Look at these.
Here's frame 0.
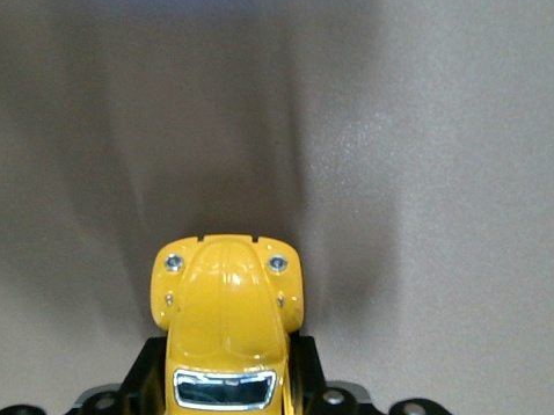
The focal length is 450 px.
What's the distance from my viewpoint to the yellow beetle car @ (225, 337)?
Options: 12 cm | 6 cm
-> 12 cm
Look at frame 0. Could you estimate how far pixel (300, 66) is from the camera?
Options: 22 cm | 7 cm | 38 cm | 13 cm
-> 13 cm
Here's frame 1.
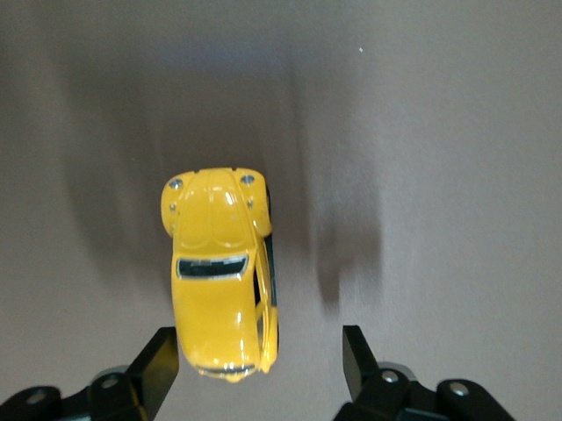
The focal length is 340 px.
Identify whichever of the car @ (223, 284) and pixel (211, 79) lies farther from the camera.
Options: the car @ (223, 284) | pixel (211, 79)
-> pixel (211, 79)
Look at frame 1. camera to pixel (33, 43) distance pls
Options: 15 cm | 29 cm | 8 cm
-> 15 cm
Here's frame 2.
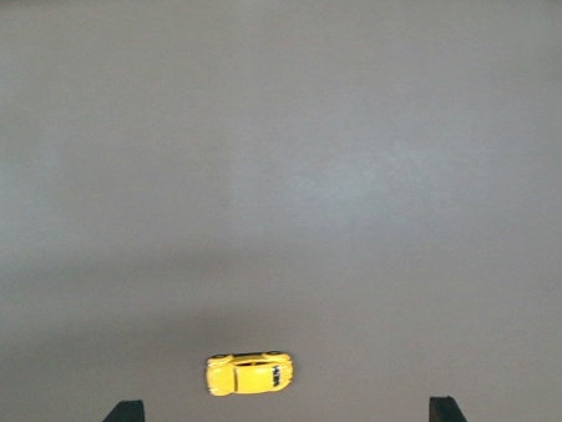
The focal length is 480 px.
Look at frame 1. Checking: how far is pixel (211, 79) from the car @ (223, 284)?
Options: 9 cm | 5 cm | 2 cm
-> 9 cm
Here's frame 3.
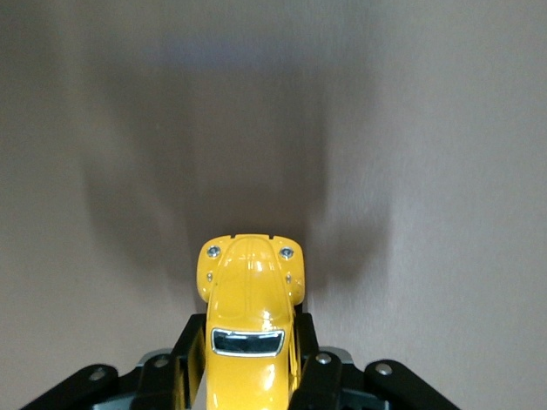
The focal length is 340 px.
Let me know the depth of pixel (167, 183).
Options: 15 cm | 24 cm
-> 15 cm
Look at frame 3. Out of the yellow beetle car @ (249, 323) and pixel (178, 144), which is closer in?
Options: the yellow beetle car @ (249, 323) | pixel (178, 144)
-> the yellow beetle car @ (249, 323)
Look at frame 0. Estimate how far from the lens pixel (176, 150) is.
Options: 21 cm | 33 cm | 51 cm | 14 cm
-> 14 cm
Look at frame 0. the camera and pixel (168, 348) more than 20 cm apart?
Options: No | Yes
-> No
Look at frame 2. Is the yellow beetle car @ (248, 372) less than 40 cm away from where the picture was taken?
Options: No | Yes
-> No
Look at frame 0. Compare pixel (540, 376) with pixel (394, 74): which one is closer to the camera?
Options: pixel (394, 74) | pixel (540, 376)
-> pixel (394, 74)
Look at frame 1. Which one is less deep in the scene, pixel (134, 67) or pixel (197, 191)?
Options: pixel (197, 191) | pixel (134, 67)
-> pixel (197, 191)
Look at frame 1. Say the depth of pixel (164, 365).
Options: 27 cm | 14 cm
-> 14 cm
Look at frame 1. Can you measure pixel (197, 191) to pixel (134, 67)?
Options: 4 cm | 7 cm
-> 7 cm
